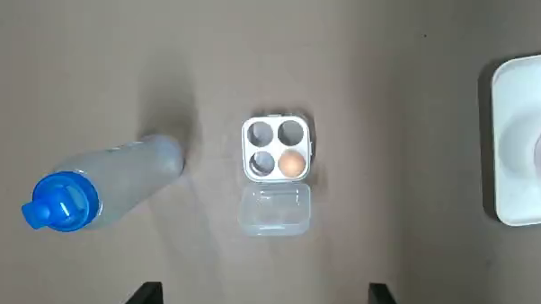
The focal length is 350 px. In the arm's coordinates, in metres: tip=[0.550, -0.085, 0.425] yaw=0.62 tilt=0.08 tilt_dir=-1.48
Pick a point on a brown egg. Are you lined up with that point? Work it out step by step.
Brown egg: pixel (291, 161)
Where the gripper would land: (295, 159)
Gap right in the picture ≈ -0.006 m
Gap up in the picture ≈ -0.005 m
Picture right, in the arm's axes = (cos(yaw), sin(yaw)) = (cos(0.62), sin(0.62)) = (0.814, 0.581)
Picture up, in the arm's axes = (-sin(yaw), cos(yaw)) = (-0.581, 0.814)
Move = gap right × picture right + gap up × picture up = -0.006 × (0.814, 0.581) + (-0.005) × (-0.581, 0.814) = (-0.002, -0.008) m
Target = tip + move = (0.550, -0.085) + (-0.002, -0.008) = (0.548, -0.093) m
Distance to move = √((-0.002)² + (-0.008)²) = 0.008 m
Lined up (within 0.02 m)? 0.008 < 0.02, so yes
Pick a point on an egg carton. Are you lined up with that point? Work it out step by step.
Egg carton: pixel (270, 134)
Where the gripper would land: (295, 159)
Gap right in the picture ≈ -0.041 m
Gap up in the picture ≈ 0.035 m
Picture right, in the arm's axes = (cos(yaw), sin(yaw)) = (cos(0.62), sin(0.62)) = (0.814, 0.581)
Picture up, in the arm's axes = (-sin(yaw), cos(yaw)) = (-0.581, 0.814)
Move = gap right × picture right + gap up × picture up = -0.041 × (0.814, 0.581) + 0.035 × (-0.581, 0.814) = (-0.054, 0.005) m
Target = tip + move = (0.550, -0.085) + (-0.054, 0.005) = (0.496, -0.080) m
Distance to move = √((-0.054)² + 0.005²) = 0.054 m
Lined up (within 0.02 m)? 0.054 ≥ 0.02, so no
